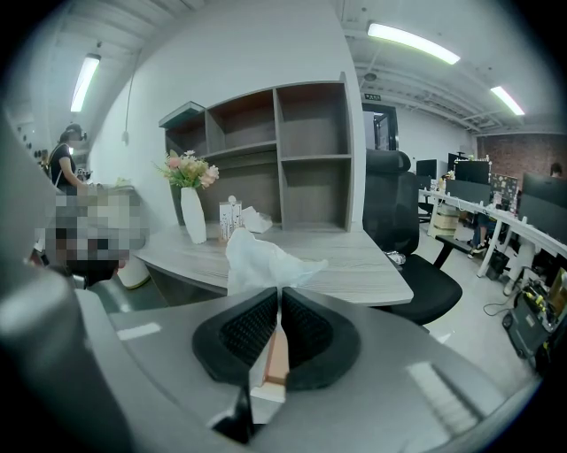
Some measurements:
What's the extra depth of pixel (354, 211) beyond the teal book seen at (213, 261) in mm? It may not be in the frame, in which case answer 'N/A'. N/A
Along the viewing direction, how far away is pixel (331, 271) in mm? ~279 millimetres
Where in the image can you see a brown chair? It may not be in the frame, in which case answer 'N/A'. N/A
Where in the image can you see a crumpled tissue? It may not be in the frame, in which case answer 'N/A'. (259, 261)
